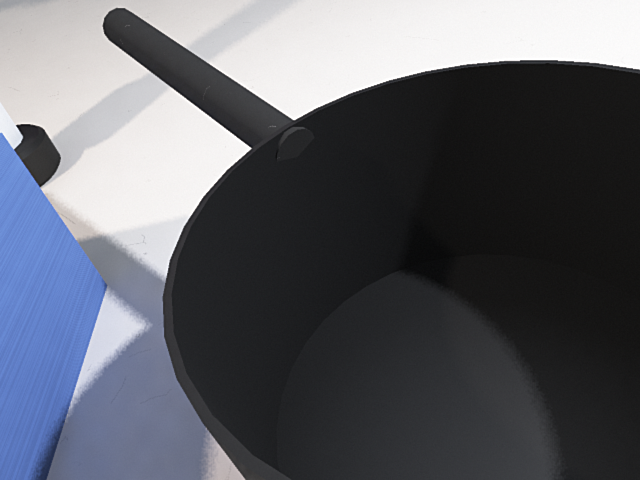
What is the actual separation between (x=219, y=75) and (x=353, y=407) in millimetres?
172

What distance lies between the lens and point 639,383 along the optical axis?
23.7cm

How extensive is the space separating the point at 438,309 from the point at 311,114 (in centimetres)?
12.1

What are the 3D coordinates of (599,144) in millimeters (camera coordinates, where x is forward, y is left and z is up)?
(239, -119, 41)

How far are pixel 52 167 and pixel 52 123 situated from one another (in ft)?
0.408

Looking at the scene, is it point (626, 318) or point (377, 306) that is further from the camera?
point (377, 306)

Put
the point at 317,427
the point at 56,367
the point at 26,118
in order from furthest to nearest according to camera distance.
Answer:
1. the point at 26,118
2. the point at 56,367
3. the point at 317,427

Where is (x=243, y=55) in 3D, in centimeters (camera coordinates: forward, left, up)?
(62.6, 8.5, 20.6)

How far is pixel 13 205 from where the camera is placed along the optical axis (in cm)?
29.6

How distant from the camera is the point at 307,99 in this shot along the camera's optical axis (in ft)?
1.677

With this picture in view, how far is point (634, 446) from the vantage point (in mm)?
219

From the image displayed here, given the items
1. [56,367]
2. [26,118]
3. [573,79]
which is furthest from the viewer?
[26,118]

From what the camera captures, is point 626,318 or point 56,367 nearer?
point 626,318

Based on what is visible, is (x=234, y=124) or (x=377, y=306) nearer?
(x=234, y=124)

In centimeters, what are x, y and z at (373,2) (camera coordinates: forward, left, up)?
(65.6, -6.2, 27.7)

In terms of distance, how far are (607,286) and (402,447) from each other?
13.1 cm

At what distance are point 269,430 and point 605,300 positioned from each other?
0.563 feet

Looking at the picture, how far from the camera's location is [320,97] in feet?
1.667

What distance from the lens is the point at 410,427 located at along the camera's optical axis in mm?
246

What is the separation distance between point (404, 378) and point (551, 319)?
7.7cm

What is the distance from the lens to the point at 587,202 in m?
0.261

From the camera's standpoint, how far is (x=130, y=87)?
63.3 centimetres

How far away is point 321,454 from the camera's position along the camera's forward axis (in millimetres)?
247
